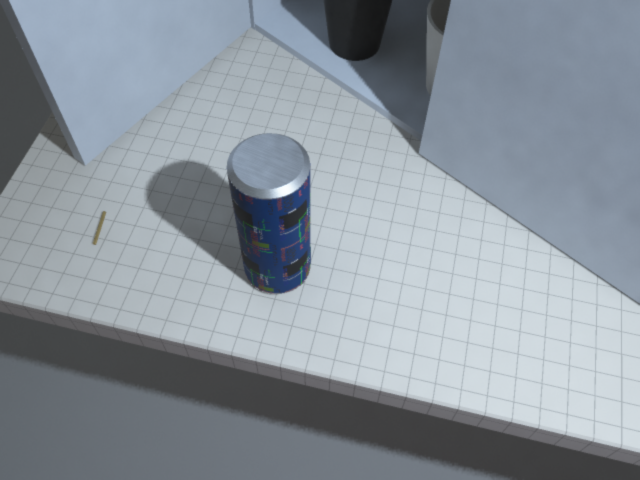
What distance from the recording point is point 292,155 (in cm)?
41.5

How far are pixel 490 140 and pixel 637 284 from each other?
0.155 m

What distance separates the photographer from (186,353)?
50.8cm

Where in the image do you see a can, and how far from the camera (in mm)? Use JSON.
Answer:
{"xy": [272, 210], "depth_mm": 413}

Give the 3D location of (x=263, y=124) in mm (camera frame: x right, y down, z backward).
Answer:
(-52, -107, -607)

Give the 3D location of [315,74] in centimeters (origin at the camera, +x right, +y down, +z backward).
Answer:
(-0.4, -16.2, -64.3)

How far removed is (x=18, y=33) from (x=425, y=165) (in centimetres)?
33.9

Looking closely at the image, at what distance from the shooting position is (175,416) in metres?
1.087

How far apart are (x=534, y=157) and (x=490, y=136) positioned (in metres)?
0.039

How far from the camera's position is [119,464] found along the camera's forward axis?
1045 mm

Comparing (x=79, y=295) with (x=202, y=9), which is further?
(x=202, y=9)

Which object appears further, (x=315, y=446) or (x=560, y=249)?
(x=315, y=446)

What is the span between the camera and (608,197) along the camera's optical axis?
46.2cm

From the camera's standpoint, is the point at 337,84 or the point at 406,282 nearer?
the point at 406,282

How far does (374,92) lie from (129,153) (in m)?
0.233

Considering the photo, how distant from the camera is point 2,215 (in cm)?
55.0

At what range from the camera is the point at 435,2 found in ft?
1.859

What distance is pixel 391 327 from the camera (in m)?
0.498
